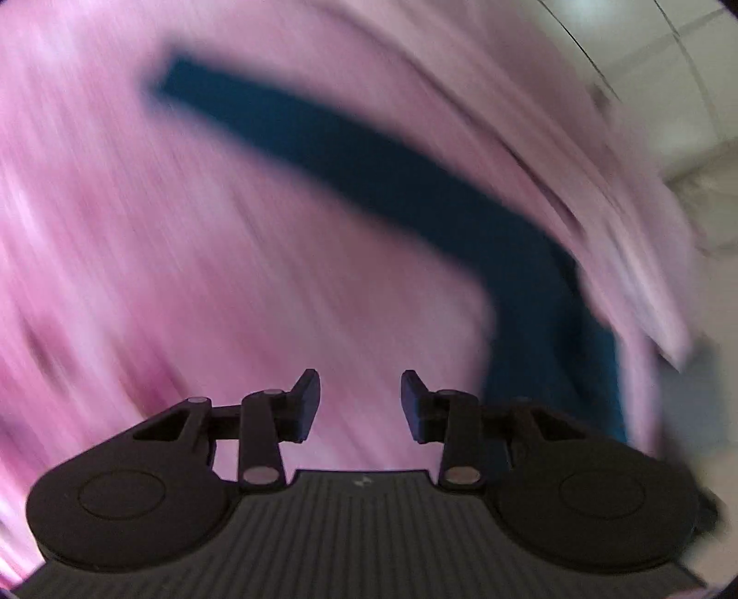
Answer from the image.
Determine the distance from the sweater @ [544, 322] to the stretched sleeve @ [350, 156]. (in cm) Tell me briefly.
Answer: Roughly 30.5 cm in a straight line.
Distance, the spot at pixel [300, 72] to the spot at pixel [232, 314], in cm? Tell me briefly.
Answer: I get 26.6 cm.
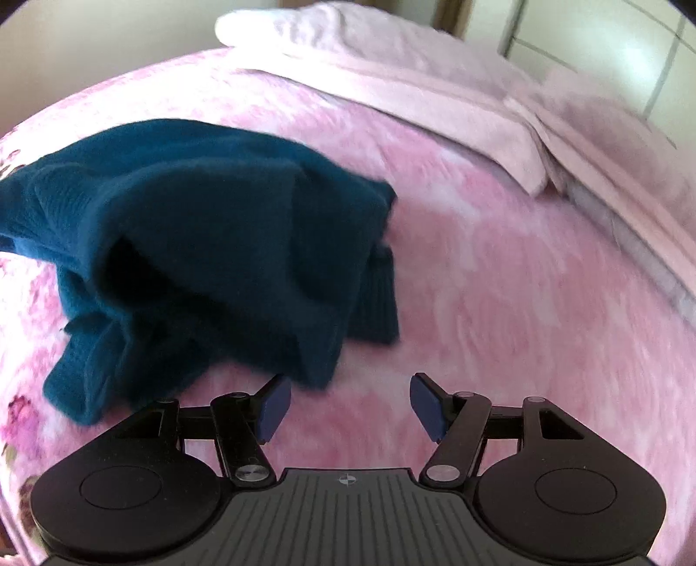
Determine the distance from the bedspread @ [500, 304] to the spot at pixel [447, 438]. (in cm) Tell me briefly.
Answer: Roughly 26.5 cm in a straight line.
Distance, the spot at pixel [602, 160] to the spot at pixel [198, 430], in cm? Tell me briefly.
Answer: I get 62.5 cm.
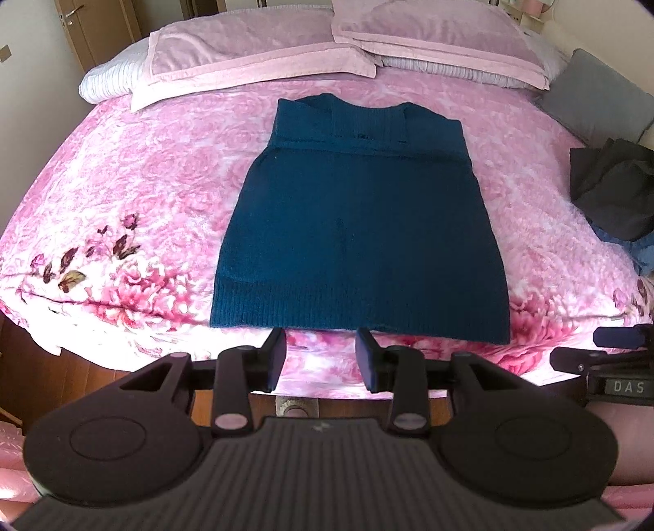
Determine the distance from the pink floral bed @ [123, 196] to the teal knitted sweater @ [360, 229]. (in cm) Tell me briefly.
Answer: Roughly 50.6 cm in a straight line.
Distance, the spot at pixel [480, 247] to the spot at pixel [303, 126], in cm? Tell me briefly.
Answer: I get 42.2 cm.
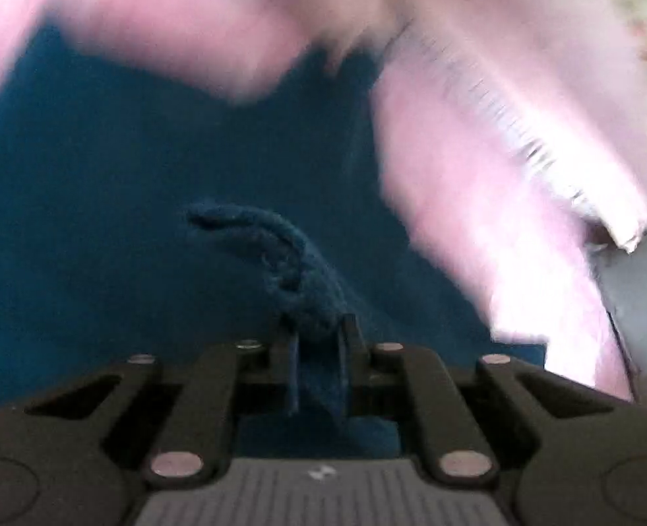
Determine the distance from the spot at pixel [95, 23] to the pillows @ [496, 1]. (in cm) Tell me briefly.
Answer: Roughly 42.3 cm in a straight line.
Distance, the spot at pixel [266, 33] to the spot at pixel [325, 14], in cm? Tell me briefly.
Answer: I get 5.9 cm.
